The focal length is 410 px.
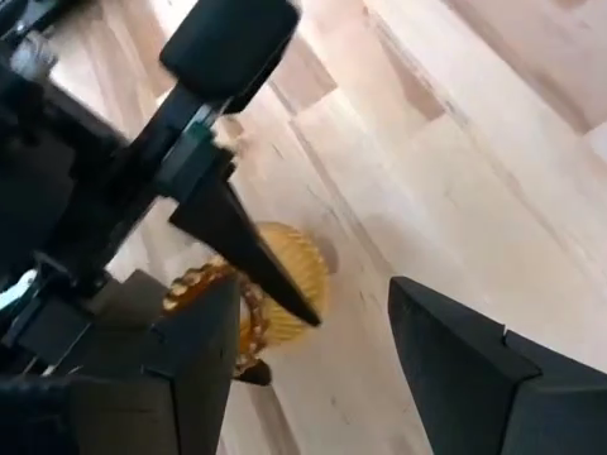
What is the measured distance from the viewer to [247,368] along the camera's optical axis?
153mm

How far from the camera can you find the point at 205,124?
14.4 centimetres

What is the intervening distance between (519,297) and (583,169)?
80 millimetres

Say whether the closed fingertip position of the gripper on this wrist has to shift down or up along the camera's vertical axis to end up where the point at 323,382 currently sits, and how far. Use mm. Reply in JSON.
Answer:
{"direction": "down", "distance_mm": 73}

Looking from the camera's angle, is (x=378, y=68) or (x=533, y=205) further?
(x=378, y=68)

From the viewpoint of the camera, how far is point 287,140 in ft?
1.021

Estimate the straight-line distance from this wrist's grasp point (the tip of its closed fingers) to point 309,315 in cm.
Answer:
5.7

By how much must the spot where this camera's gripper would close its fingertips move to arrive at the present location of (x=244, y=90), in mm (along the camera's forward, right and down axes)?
(16, -23, -63)

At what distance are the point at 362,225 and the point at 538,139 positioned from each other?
4.46 inches

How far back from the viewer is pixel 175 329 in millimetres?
73

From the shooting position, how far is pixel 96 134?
0.131 metres

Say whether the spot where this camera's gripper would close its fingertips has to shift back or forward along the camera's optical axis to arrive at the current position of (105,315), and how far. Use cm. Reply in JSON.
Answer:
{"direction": "forward", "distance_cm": 3.5}

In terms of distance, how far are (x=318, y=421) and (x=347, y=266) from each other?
94mm

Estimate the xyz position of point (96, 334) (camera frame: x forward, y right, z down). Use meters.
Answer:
(0.139, -0.073, 0.037)

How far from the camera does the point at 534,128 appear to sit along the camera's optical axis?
248mm

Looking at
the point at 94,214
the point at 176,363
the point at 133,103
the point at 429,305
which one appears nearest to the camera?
the point at 176,363

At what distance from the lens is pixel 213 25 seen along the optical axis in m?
0.120

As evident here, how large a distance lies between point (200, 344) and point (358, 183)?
8.78 inches

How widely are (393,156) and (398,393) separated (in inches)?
5.81

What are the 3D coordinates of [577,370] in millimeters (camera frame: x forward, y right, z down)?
(62, 41, 21)

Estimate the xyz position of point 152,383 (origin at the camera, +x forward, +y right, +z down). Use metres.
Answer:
(0.054, -0.020, 0.021)

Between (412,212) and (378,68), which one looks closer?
(412,212)

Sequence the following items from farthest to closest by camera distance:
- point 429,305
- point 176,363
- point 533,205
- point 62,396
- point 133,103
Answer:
point 133,103 > point 533,205 > point 429,305 > point 176,363 > point 62,396

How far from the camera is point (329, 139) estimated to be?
0.298 metres

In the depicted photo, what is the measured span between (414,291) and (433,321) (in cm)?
1.4

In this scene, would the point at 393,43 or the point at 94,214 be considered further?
the point at 393,43

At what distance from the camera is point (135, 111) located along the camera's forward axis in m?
0.389
